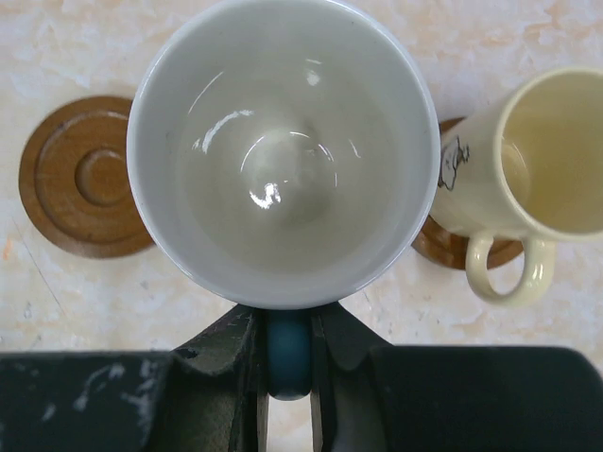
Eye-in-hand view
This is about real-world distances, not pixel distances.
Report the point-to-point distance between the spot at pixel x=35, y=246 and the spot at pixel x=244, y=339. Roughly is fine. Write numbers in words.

nine inches

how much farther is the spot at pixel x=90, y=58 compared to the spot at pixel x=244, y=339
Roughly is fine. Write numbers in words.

seven inches

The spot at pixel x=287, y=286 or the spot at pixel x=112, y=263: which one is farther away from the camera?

the spot at pixel x=112, y=263

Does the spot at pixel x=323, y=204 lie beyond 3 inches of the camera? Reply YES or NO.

YES

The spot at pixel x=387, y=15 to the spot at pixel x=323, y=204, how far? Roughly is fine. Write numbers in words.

eight inches

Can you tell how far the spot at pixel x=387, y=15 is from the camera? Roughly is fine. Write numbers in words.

eleven inches

